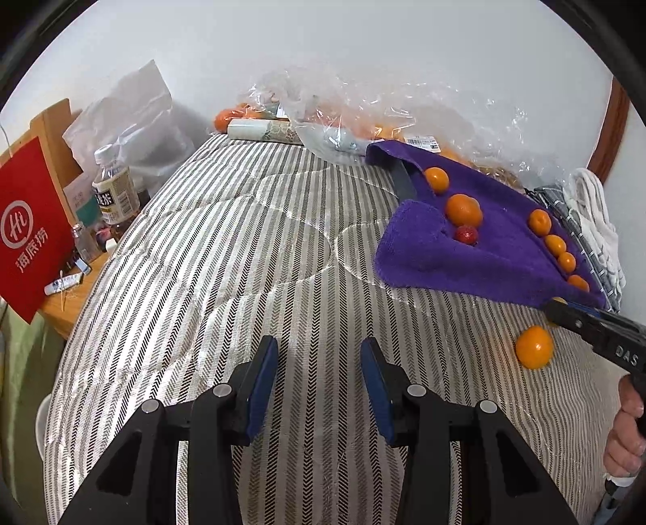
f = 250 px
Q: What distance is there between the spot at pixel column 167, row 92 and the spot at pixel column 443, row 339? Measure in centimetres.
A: 48
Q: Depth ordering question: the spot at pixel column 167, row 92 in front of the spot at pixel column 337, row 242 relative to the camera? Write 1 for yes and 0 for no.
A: 0
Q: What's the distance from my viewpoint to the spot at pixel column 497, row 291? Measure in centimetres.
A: 16
